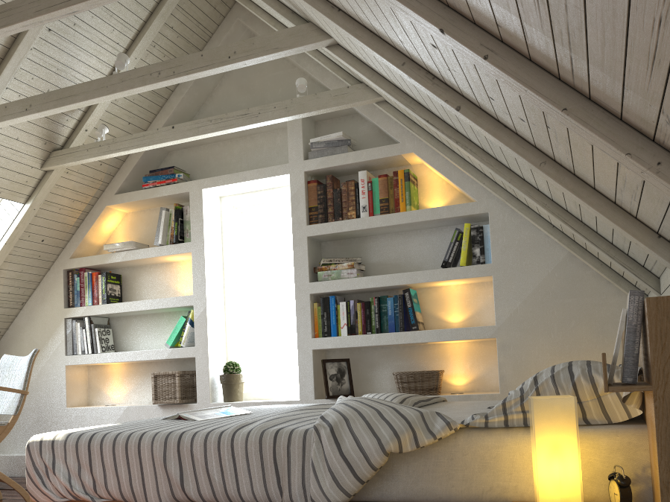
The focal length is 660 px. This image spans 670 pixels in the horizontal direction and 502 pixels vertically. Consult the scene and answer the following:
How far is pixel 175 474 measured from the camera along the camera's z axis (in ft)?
5.78

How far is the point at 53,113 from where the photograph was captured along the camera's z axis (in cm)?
320

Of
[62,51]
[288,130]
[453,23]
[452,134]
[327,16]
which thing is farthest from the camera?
[288,130]

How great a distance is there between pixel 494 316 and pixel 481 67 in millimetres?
2474

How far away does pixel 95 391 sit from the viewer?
177 inches

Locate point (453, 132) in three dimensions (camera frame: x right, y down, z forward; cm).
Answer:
(43, -42, 245)

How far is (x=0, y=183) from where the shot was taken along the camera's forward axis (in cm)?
382

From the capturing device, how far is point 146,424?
6.98 feet

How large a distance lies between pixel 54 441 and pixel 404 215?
7.25ft

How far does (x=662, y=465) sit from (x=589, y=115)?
639 millimetres

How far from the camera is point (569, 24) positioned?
0.91m

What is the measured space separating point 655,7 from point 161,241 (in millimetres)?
3760

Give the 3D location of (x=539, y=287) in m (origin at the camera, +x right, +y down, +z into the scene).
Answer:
(1.03, 0.19, 3.29)

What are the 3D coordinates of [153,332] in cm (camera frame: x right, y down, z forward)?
(-122, 55, 439)

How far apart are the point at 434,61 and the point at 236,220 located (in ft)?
9.24

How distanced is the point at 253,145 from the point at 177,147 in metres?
0.54

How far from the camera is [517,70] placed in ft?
3.80

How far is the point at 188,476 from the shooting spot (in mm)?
1754

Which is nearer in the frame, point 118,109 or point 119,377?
point 118,109

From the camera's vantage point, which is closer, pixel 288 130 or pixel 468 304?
pixel 468 304

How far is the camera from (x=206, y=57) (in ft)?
9.37

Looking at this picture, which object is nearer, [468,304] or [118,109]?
[468,304]

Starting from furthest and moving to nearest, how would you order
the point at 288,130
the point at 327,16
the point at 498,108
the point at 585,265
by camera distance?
the point at 288,130 → the point at 585,265 → the point at 327,16 → the point at 498,108
